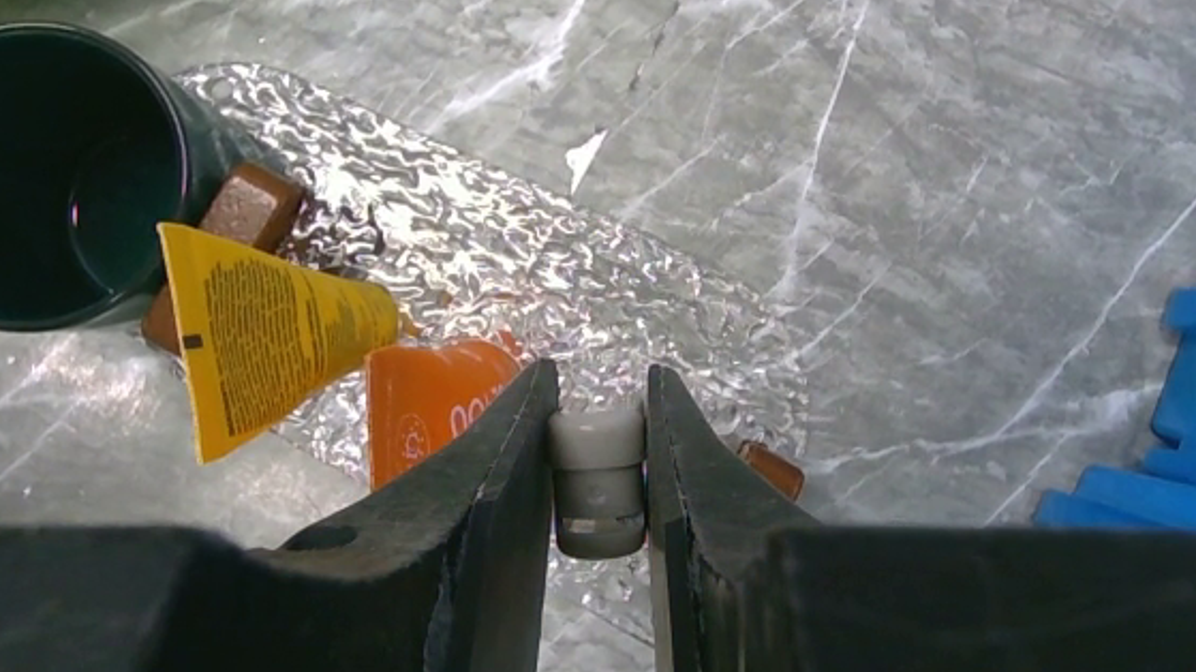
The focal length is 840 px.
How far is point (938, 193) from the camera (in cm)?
33.6
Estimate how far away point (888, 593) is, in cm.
3.2
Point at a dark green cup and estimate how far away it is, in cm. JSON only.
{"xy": [69, 148], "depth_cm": 29.2}
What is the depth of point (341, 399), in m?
0.320
